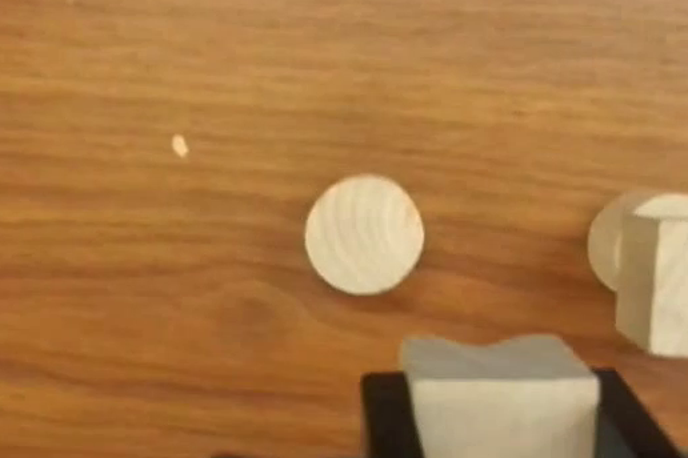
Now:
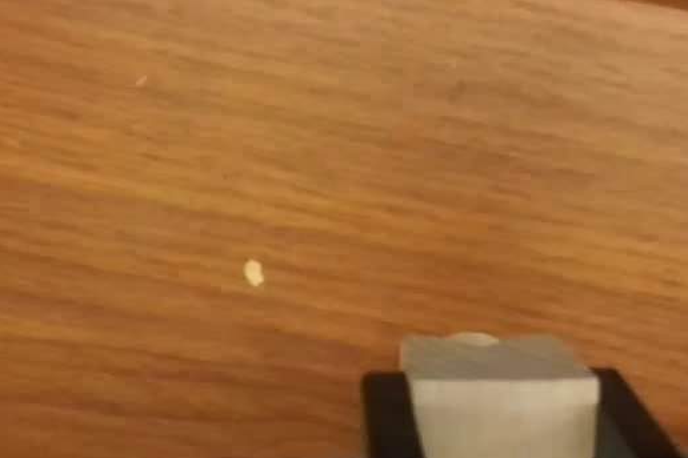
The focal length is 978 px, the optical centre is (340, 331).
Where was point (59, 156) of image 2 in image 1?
[12, 68]
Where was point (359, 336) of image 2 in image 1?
[272, 188]
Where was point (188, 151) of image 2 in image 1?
[115, 51]
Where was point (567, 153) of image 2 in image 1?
[419, 15]
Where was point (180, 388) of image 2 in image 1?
[132, 249]
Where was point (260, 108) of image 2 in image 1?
[168, 8]
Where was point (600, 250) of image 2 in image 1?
[457, 92]
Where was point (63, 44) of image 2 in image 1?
out of view
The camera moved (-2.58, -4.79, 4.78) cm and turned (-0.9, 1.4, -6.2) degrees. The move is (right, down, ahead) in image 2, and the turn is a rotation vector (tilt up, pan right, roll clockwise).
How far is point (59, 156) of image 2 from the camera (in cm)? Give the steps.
Match in image 1: (12, 68)
Lens distortion: small
With the camera's turn undone = (12, 68) rotated by (0.9, -1.4, 6.2) degrees = (15, 14)
Shift in y = 14 - 156 = -142 px
Pixels from centre = 14 - 331 = -317 px
Depth = (focal length · move down - pixels from centre · move ahead) / shift = (978 · (-4.79) - (-317) · 4.78) / (-142) = (-4684.62 - (-1515.26)) / (-142) = -3169.36 / (-142) = 22.3 cm
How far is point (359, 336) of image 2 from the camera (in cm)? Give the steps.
Match in image 1: (272, 188)
Lens distortion: small
With the camera's turn undone = (272, 188) rotated by (0.9, -1.4, 6.2) degrees = (265, 164)
Shift in y = 164 - 336 = -172 px
Pixels from centre = 164 - 331 = -167 px
Depth = (focal length · move down - pixels from centre · move ahead) / shift = (978 · (-4.79) - (-167) · 4.78) / (-172) = (-4684.62 - (-798.26)) / (-172) = -3886.36 / (-172) = 22.6 cm
